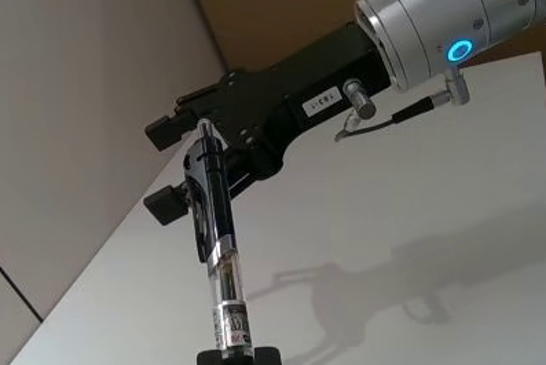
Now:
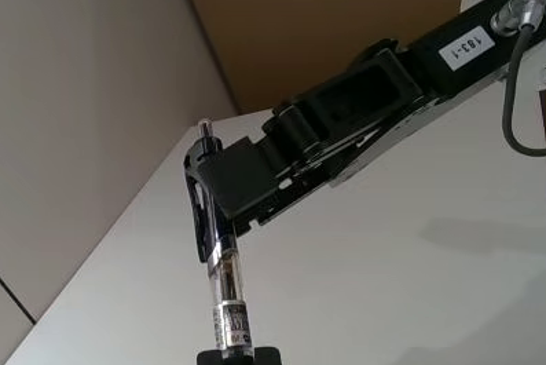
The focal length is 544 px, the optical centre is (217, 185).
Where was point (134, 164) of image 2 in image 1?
[140, 163]
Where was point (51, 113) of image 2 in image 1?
[58, 113]
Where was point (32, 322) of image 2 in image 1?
[39, 321]
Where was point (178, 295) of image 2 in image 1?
[183, 294]
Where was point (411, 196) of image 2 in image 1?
[415, 196]
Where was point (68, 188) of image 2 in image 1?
[74, 187]
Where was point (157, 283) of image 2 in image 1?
[162, 281]
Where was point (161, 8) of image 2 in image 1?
[167, 9]
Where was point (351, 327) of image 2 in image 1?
[353, 326]
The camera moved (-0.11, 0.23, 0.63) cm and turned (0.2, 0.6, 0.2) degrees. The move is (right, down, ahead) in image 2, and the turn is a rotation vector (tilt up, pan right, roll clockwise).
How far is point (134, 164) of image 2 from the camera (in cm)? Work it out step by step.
In image 1: (140, 163)
Lens distortion: small
With the camera's turn undone = (140, 163) rotated by (-0.2, -0.6, -0.2) degrees = (134, 165)
Shift in y = 165 - 164 = 1 px, too small to triangulate
Estimated depth: about 77.2 cm
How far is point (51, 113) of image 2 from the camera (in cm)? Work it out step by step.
In image 1: (58, 113)
Lens distortion: small
With the camera's turn undone = (58, 113) rotated by (-0.2, -0.6, -0.2) degrees = (52, 115)
Shift in y = 115 - 113 = 2 px, too small to triangulate
Estimated depth: about 65.3 cm
